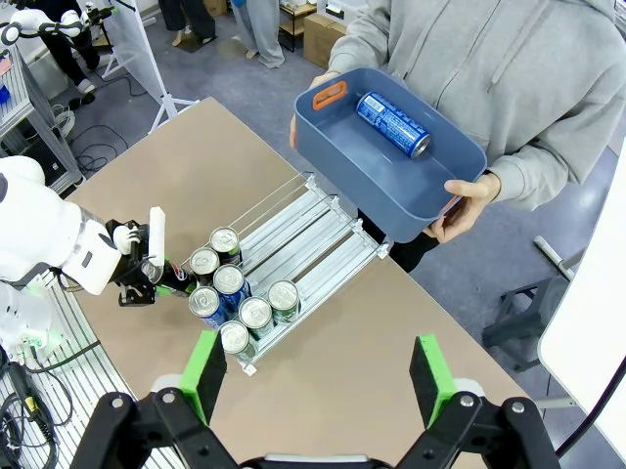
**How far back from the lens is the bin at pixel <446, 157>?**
About 578 mm.

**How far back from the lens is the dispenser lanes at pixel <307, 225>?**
About 762 mm.

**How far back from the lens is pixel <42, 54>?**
About 1813 mm.

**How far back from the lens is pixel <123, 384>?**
About 725 mm.

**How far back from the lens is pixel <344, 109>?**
About 630 mm.

